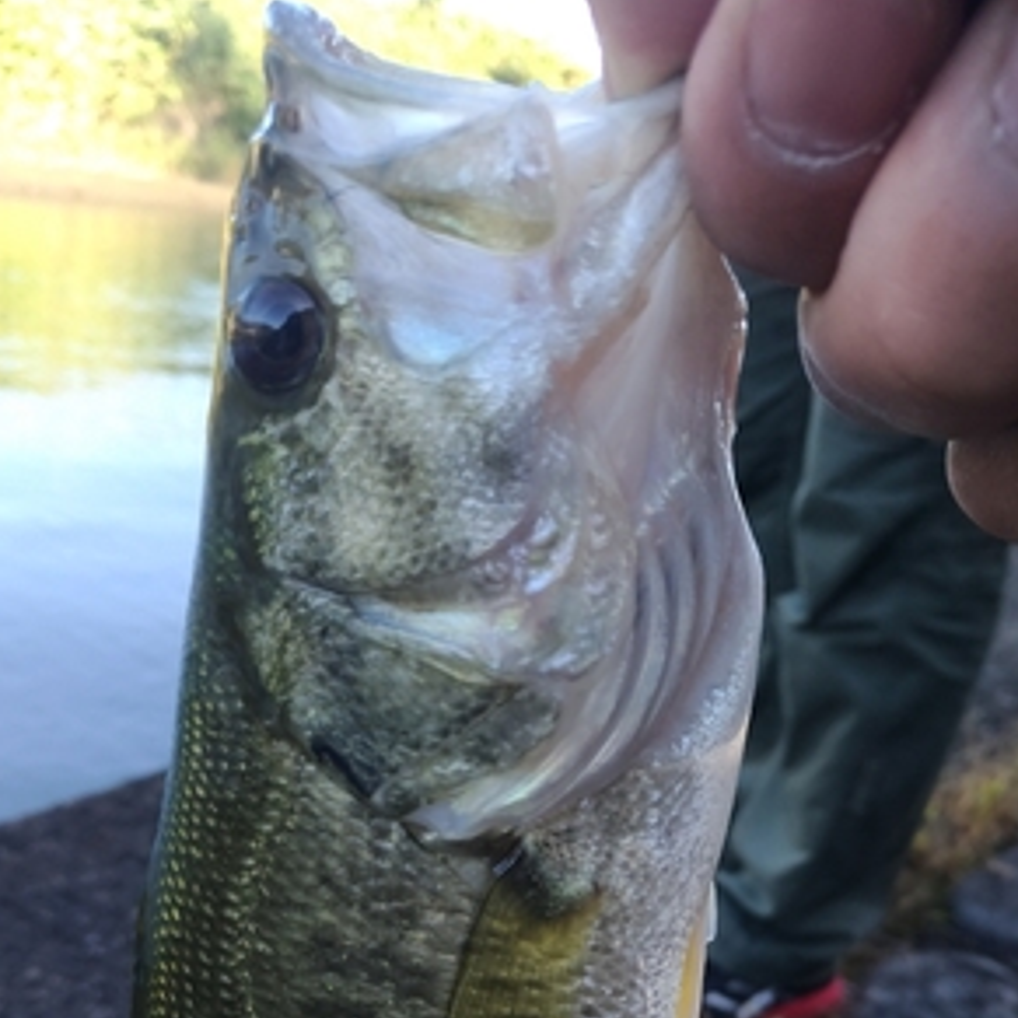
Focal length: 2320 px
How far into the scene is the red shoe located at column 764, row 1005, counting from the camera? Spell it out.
One hundred seventy-eight centimetres.
